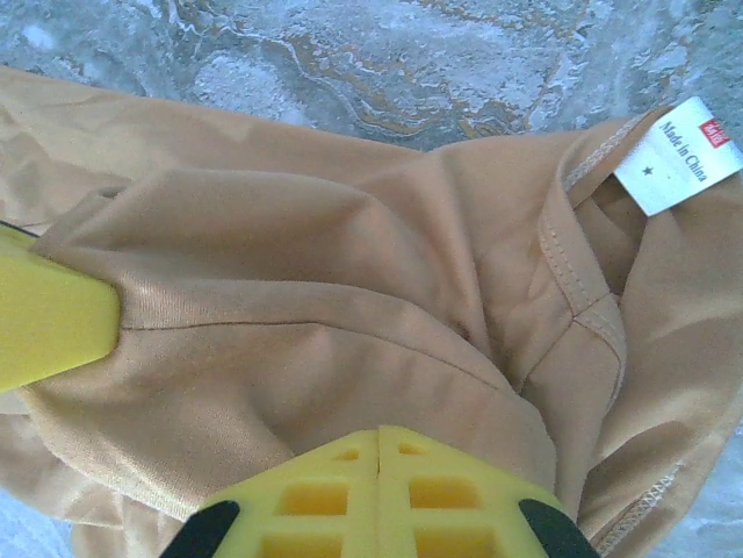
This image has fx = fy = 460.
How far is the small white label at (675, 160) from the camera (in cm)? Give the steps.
True size ≈ 2.4 cm
Edges: (651, 128), (699, 192)
Apparent size = √((699 − 651)² + (192 − 128)²) = 80 px
Depth = focal length × true size / apparent size = 460 × 2.4 / 80 = 13.8 cm
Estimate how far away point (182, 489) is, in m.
0.10
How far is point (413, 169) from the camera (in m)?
0.16
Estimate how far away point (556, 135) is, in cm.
14.8
